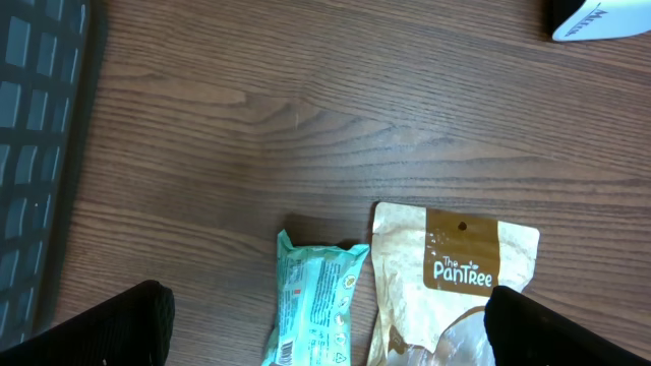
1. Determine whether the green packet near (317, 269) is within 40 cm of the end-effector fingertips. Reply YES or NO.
YES
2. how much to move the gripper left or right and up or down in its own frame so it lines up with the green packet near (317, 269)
left by 0.7 cm; down by 10.8 cm
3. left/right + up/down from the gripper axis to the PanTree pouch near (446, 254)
right by 10.0 cm; down by 10.2 cm
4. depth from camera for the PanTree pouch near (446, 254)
27.5 cm
